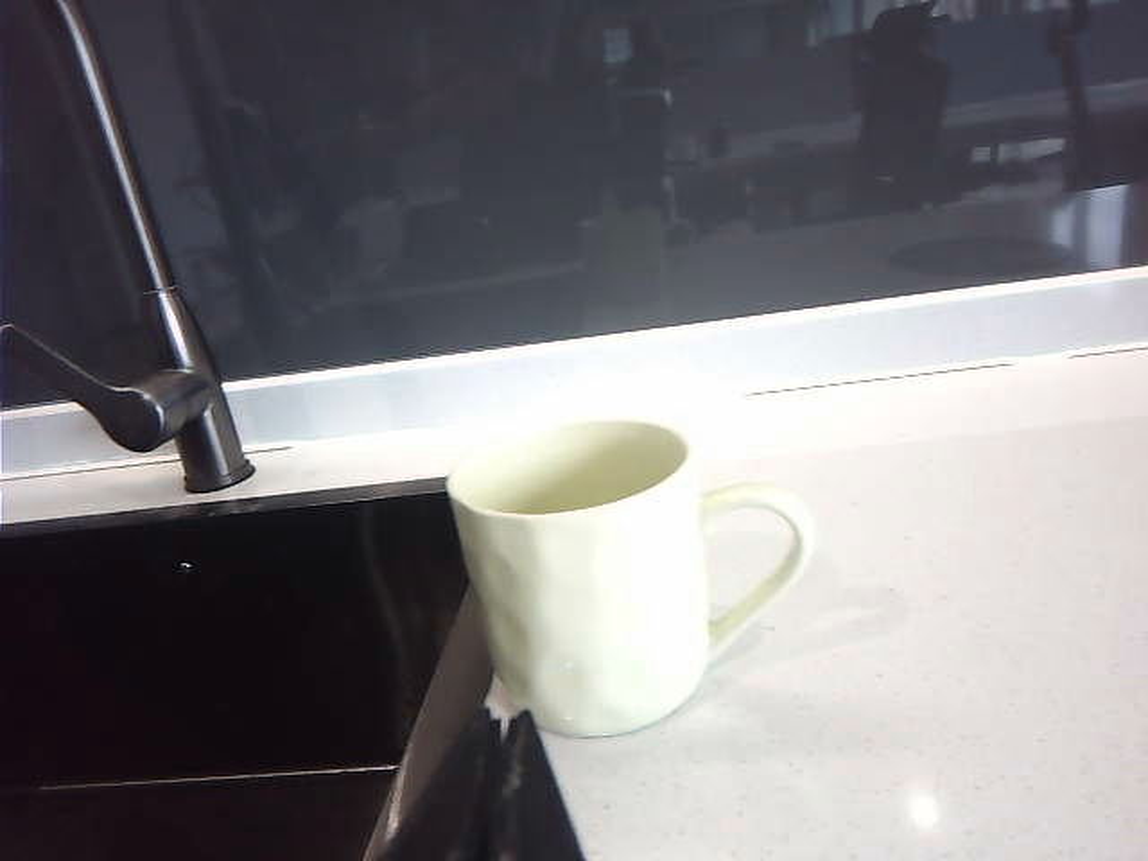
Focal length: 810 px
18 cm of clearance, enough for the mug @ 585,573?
Yes.
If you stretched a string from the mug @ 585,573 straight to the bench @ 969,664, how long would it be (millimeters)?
149 mm.
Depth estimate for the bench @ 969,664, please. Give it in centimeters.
29.7 cm.
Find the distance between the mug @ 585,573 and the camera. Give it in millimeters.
258 mm.
